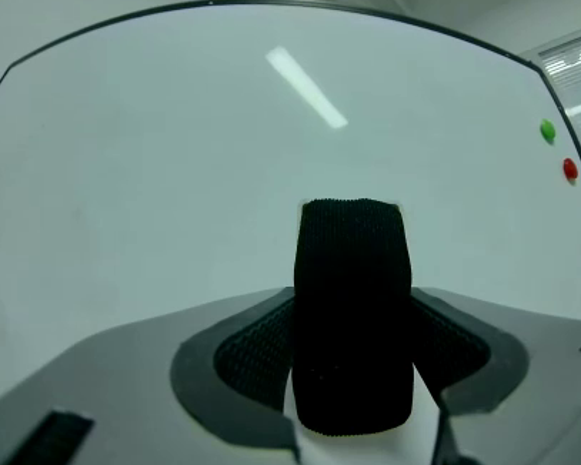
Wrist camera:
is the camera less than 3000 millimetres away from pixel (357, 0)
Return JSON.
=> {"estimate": true}
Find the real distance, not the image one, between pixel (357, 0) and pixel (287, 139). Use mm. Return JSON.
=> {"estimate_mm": 2108}
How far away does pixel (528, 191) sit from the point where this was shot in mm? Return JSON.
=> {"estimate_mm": 126}
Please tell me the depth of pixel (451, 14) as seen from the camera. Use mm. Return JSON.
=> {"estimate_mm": 799}
